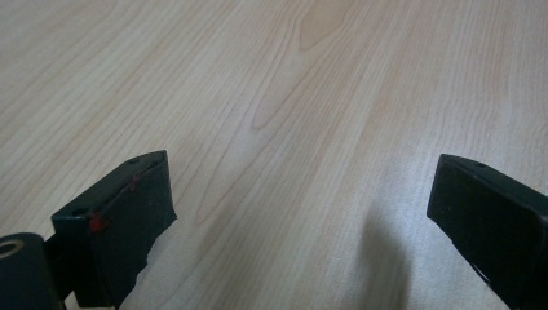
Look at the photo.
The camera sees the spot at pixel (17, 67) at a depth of 6.3 inches.
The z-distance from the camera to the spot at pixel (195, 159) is 5.0 inches.
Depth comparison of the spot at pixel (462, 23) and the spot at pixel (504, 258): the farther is the spot at pixel (462, 23).
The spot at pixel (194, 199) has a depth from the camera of 4.7 inches.
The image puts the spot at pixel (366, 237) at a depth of 4.3 inches.
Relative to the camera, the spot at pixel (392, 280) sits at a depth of 4.0 inches.
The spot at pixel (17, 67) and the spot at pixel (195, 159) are 5.0 inches apart.
